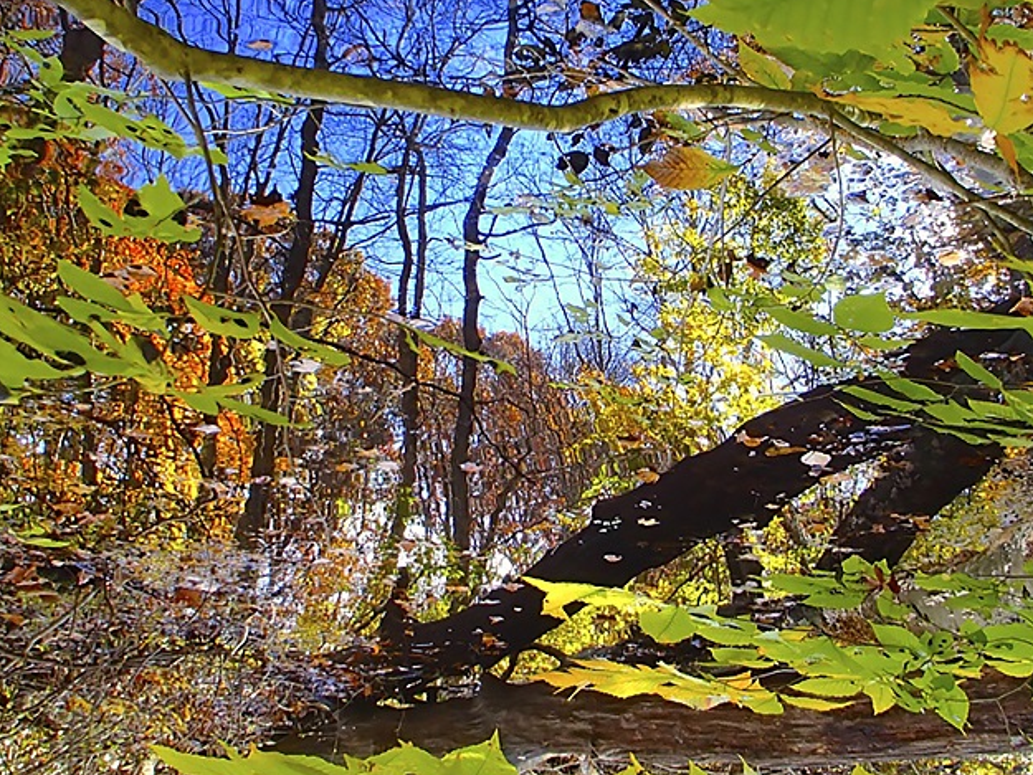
I'm curious how wide the dead leaf floating on water at 688,169 is.
1.6 inches.
Ranking the yellow leaf at 904,109 and the dead leaf floating on water at 688,169 by distance from the camera, which comes out farther?
The dead leaf floating on water.
What's the distance from my viewpoint to the dark log at 863,729?
110.5 inches.
